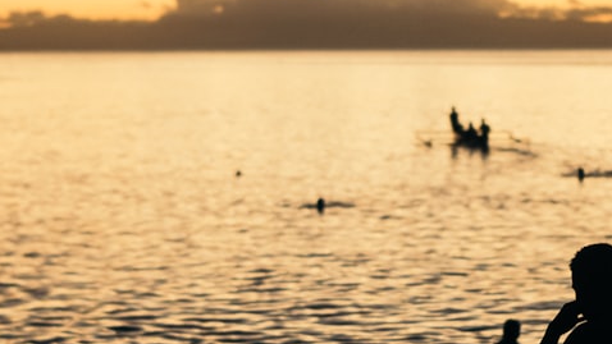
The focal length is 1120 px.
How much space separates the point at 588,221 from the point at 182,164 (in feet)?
118

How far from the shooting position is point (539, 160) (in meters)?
71.6

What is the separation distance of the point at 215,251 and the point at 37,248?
590cm

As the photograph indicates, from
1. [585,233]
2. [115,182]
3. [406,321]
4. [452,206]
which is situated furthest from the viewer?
[115,182]

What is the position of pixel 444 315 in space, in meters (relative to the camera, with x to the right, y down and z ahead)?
(3.12, 3.22, 25.02)

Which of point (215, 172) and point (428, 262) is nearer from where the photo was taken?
point (428, 262)

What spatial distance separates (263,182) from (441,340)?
39.0 meters

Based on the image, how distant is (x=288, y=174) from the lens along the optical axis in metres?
65.4

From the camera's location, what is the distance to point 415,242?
37.6m

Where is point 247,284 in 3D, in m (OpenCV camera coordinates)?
(-1.54, 2.98, 29.78)

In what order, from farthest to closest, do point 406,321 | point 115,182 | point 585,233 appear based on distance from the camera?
point 115,182 > point 585,233 > point 406,321

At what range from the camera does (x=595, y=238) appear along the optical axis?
38.6m

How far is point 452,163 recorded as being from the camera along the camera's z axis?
7173 cm

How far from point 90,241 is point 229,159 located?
37.7m

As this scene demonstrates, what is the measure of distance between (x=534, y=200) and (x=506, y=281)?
21661 mm

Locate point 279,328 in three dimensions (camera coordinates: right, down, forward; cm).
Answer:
(-57, 337, 2420)

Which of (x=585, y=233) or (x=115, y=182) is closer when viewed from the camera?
(x=585, y=233)

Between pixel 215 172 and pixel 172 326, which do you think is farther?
pixel 215 172

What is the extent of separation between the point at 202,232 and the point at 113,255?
6133mm

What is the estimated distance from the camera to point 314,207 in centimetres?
4839

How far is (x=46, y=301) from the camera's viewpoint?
27928mm

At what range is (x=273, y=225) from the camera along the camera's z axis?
42.6 meters

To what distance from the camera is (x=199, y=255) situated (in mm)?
35434
